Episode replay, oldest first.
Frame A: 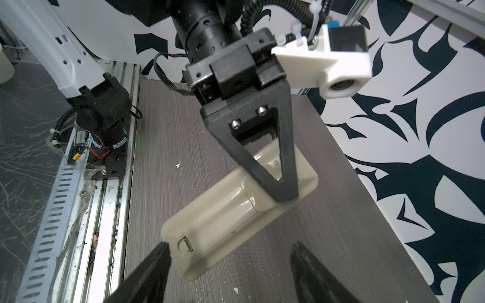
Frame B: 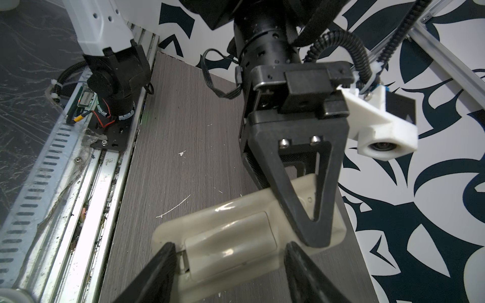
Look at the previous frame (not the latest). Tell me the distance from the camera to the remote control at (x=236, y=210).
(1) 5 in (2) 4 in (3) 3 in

(1)

